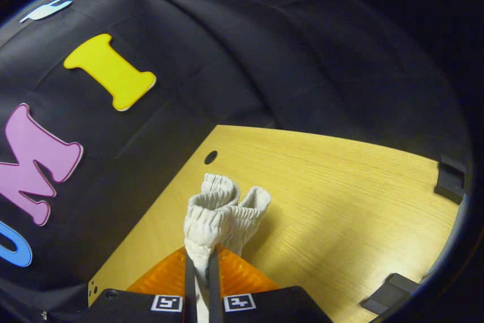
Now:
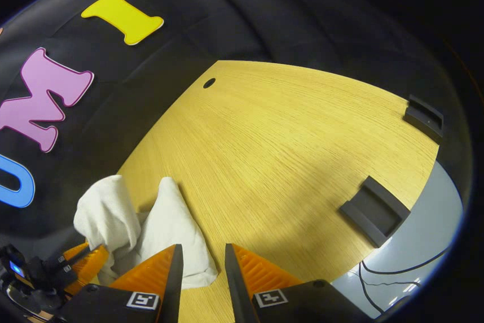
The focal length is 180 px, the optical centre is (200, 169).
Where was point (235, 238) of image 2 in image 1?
hidden
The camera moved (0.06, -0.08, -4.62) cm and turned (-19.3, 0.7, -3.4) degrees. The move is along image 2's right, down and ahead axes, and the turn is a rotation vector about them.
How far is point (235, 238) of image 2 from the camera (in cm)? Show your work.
Same point in image 1: hidden, so can't triangulate
Estimated depth ≈ 23.9 cm
